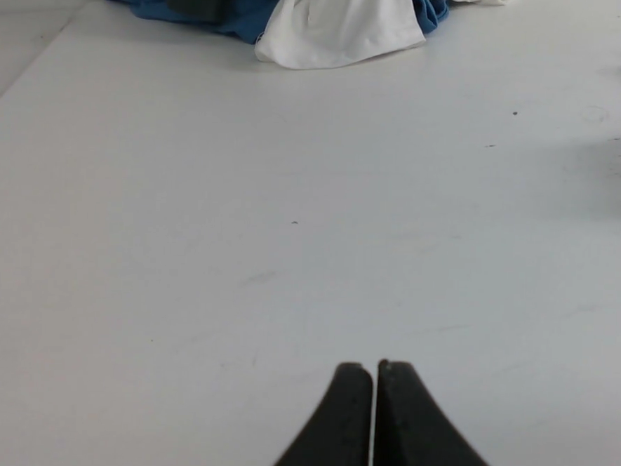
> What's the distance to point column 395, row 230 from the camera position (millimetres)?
Maybe 360 mm.
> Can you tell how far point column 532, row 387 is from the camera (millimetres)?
Estimated at 262 mm.
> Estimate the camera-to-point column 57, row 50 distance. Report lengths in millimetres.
It's roughly 642 mm from the lens.
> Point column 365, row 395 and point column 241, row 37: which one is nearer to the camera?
Looks like point column 365, row 395.
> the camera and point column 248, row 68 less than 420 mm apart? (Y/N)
N
